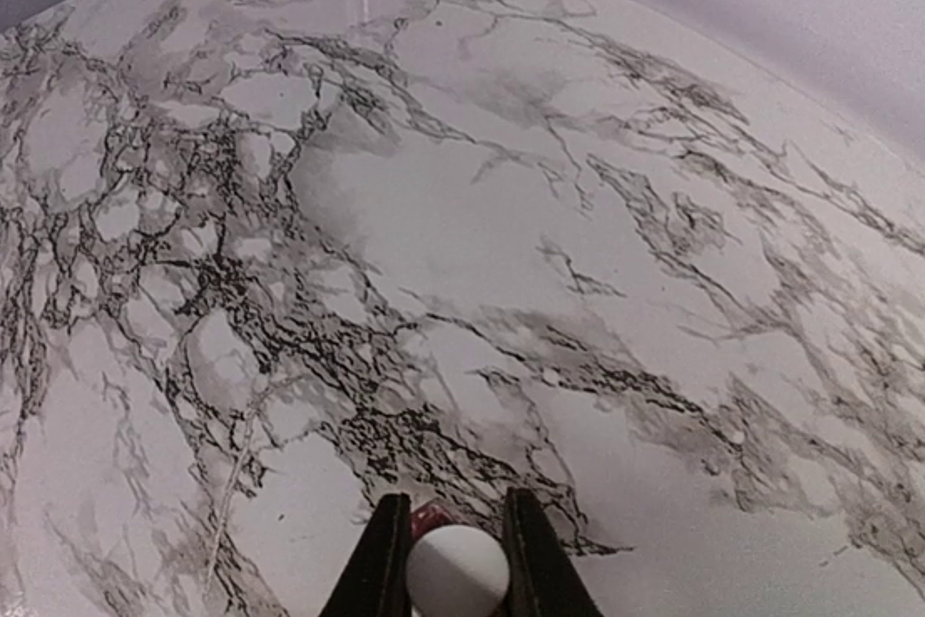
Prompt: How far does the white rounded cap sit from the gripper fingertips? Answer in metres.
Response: 0.025 m

